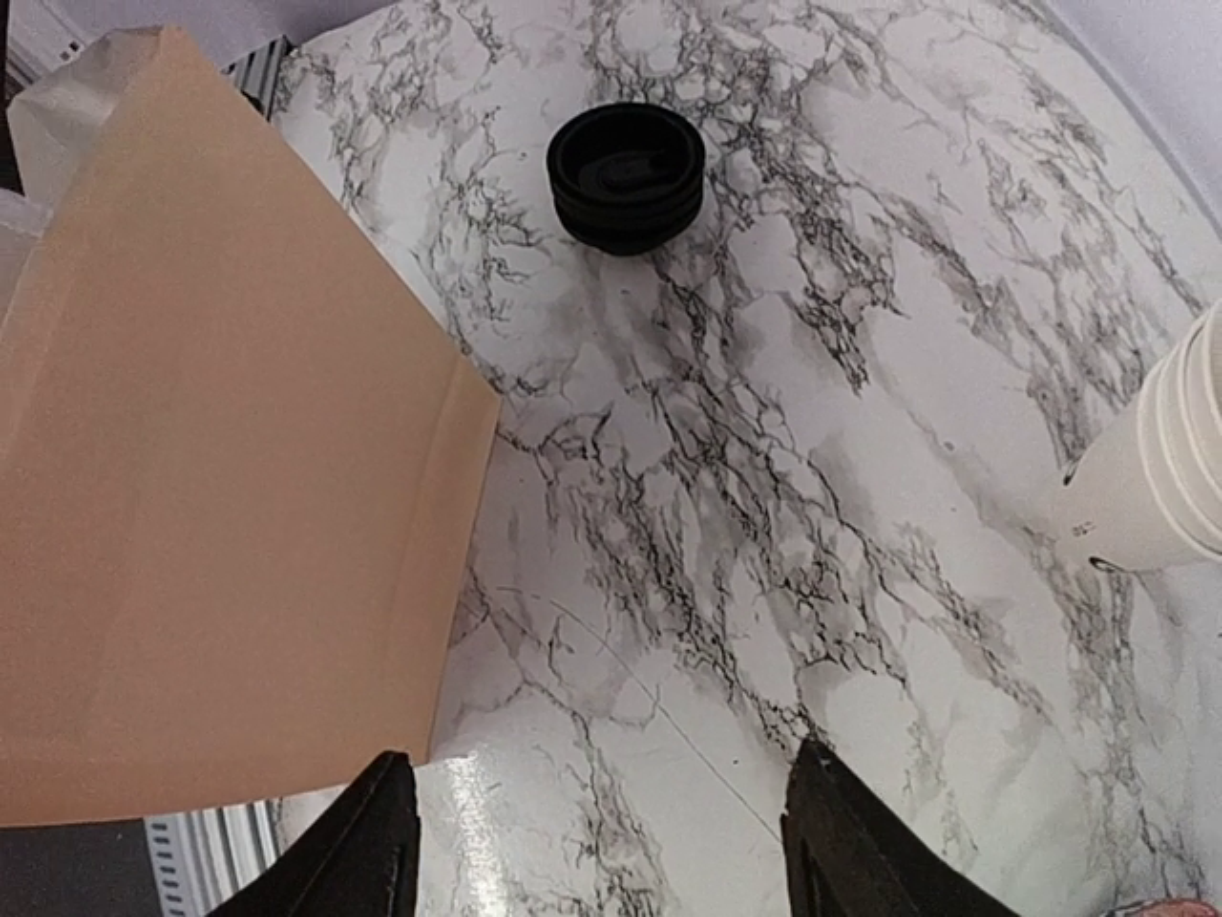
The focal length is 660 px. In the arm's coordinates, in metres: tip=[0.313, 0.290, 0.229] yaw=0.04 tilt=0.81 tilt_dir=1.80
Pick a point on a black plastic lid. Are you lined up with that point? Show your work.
Black plastic lid: pixel (625, 163)
Where the gripper would land if lowered straight down: (688, 713)
Gap right in the image ≈ -0.016 m
Gap up in the image ≈ 0.301 m
Image right, in the arm's axes = (cos(yaw), sin(yaw)) = (cos(0.04), sin(0.04)) = (0.999, 0.040)
Image up, in the arm's axes = (-sin(yaw), cos(yaw)) = (-0.040, 0.999)
Move = gap right × image right + gap up × image up = -0.016 × (0.999, 0.040) + 0.301 × (-0.040, 0.999) = (-0.028, 0.300) m
New position = tip + move = (0.313, 0.290) + (-0.028, 0.300) = (0.285, 0.590) m
Distance to move = √((-0.028)² + 0.300²) = 0.301 m
Lined up (within 0.02 m)? 0.301 ≥ 0.02, so no
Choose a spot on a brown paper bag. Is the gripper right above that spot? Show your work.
Brown paper bag: pixel (249, 434)
Where the gripper would land if lowered straight down: (688, 713)
Gap right in the image ≈ -0.112 m
Gap up in the image ≈ 0.083 m
Image right, in the arm's axes = (cos(yaw), sin(yaw)) = (cos(0.04), sin(0.04)) = (0.999, 0.040)
Image up, in the arm's axes = (-sin(yaw), cos(yaw)) = (-0.040, 0.999)
Move = gap right × image right + gap up × image up = -0.112 × (0.999, 0.040) + 0.083 × (-0.040, 0.999) = (-0.115, 0.078) m
New position = tip + move = (0.313, 0.290) + (-0.115, 0.078) = (0.198, 0.368) m
Distance to move = √((-0.115)² + 0.078²) = 0.139 m
Lined up (within 0.02 m)? 0.139 ≥ 0.02, so no
